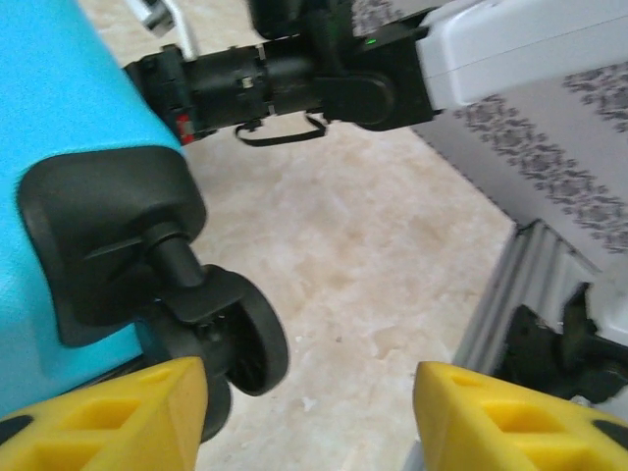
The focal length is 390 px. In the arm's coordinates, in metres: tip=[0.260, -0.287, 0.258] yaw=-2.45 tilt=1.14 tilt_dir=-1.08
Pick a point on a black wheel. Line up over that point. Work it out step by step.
Black wheel: pixel (245, 339)
Going straight down, the gripper lands: below the picture
Error right in the picture ≈ -0.002 m
Error up in the picture ≈ 0.032 m
Picture right, in the arm's axes = (cos(yaw), sin(yaw)) = (cos(-2.45), sin(-2.45)) = (-0.770, -0.638)
Picture up, in the arm's axes = (-sin(yaw), cos(yaw)) = (0.638, -0.770)
Move = error right × picture right + error up × picture up = -0.002 × (-0.770, -0.638) + 0.032 × (0.638, -0.770) = (0.022, -0.023) m
Goal = tip + move = (0.260, -0.287) + (0.022, -0.023) = (0.282, -0.310) m
Length of the move = √(0.022² + (-0.023)²) = 0.032 m
Lined up before moving (within 0.02 m)? 0.032 ≥ 0.02, so no
